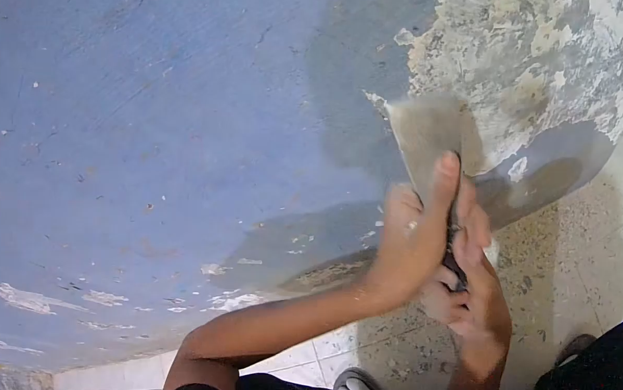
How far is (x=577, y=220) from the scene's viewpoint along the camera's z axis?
515 mm

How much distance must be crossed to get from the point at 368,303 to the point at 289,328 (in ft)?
0.278

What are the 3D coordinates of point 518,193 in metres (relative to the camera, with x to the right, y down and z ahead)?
(0.329, -0.003, 0.436)

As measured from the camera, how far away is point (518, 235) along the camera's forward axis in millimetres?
572

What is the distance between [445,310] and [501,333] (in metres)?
0.069

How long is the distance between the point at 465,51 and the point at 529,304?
1.874 ft

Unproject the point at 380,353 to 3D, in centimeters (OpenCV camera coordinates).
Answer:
(13.8, 34.3, 62.1)

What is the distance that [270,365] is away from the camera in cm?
72.6

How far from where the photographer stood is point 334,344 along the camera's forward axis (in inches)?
26.67

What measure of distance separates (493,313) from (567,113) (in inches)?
9.19

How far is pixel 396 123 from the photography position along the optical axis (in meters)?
0.220

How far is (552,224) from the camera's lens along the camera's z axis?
54.0 centimetres

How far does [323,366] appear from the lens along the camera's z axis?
26.31 inches

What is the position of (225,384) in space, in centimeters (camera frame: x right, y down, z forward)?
(-10.7, 21.0, 30.8)

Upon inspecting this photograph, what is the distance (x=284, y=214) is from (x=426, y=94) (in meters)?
0.179

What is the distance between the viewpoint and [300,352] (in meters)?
0.712

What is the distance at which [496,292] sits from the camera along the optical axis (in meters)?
0.236

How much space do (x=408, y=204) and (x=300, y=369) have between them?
24.21 inches
